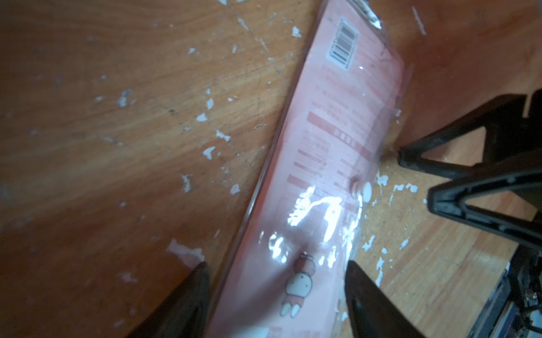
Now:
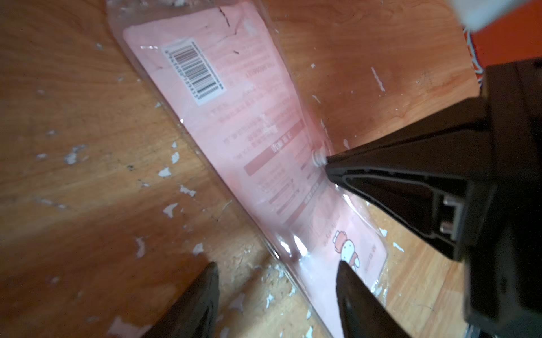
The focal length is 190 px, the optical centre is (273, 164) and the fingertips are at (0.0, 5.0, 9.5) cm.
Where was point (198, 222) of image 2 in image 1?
[234, 165]
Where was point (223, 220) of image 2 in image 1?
[256, 165]
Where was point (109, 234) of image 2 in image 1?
[160, 170]
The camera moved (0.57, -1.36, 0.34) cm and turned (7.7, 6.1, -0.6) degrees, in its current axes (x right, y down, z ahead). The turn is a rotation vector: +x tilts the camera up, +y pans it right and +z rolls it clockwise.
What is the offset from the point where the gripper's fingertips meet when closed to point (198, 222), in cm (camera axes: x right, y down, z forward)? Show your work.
Same point in image 1: (234, 165)
Lens distortion: small, but non-square pixels can throw off triangulation
Depth ≈ 9.7 cm
Right of the camera = (x - centre x) · depth / focal length = (198 - 273) · 9.7 / 190 = -3.8 cm
Down from the camera = (y - centre y) · depth / focal length = (222 - 164) · 9.7 / 190 = 3.0 cm
From the fingertips = (right, down, depth) - fingertips = (-3.8, 3.0, 9.7) - (0.0, 5.0, 9.5) = (-3.8, -2.0, 0.2) cm
Would closing now pinch that exact spot? no
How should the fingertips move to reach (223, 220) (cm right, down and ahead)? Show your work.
Same point in image 1: (256, 165)
Lens distortion: small, but non-square pixels can throw off triangulation
Depth ≈ 10.3 cm
Right of the camera = (x - centre x) · depth / focal length = (223 - 273) · 10.3 / 190 = -2.7 cm
Down from the camera = (y - centre y) · depth / focal length = (220 - 164) · 10.3 / 190 = 3.0 cm
From the fingertips = (right, down, depth) - fingertips = (-2.7, 3.0, 10.3) - (0.0, 5.0, 9.5) = (-2.7, -2.0, 0.8) cm
Would closing now pinch that exact spot? no
